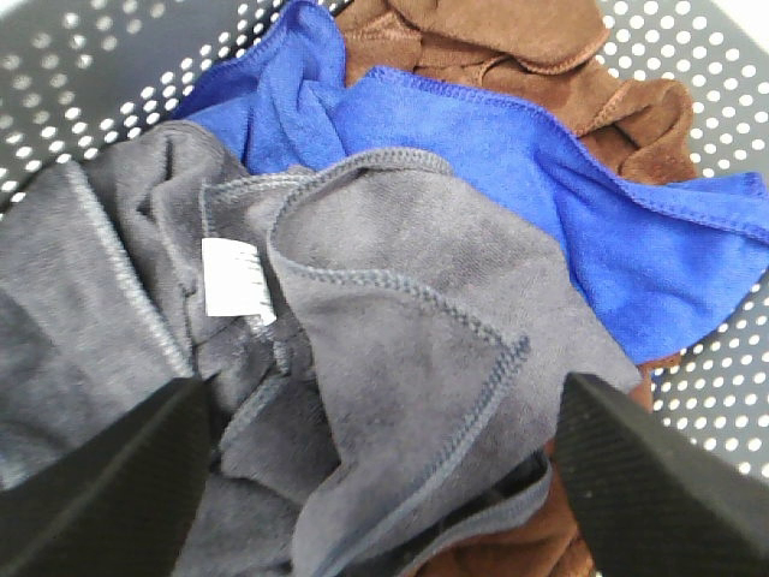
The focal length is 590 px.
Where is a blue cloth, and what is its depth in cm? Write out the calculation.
Pixel: (666, 257)
Endpoints: (253, 48), (746, 293)
Size in the image = √((746 − 253)² + (293 − 48)²) = 551 px
Physical size ≈ 24.0 cm
Distance = focal length × physical size ÷ size in the image = 590 × 24.0 ÷ 551 = 25.7 cm
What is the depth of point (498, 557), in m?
0.211
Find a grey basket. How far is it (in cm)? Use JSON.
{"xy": [94, 71], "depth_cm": 19.7}
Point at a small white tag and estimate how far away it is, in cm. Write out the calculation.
Pixel: (233, 275)
Endpoints: (235, 240), (241, 315)
Size in the image = √((241 − 235)² + (315 − 240)²) = 75 px
Physical size ≈ 2.7 cm
Distance = focal length × physical size ÷ size in the image = 590 × 2.7 ÷ 75 = 21.2 cm
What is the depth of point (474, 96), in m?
0.287
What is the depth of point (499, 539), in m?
0.210
